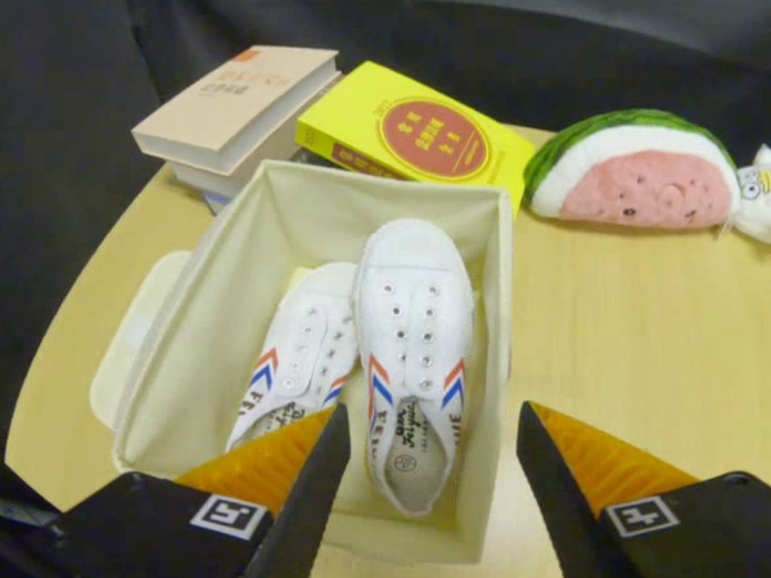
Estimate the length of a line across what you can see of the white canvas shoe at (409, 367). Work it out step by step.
Physical span ≈ 5.5 cm
Edges: (366, 371), (465, 363)
Span in the image = sqrt((465 - 366)^2 + (371 - 363)^2) = 99 px
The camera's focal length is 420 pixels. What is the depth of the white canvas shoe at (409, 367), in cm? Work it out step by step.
Depth = focal length * physical span / span in the image = 420 * 5.5 / 99 = 23.3 cm
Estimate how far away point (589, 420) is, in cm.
29.9
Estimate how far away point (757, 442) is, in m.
0.265
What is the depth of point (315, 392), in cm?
24.9
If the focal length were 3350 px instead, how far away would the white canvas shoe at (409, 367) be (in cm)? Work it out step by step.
Depth = focal length * physical span / span in the image = 3350 * 5.5 / 99 = 186.1 cm
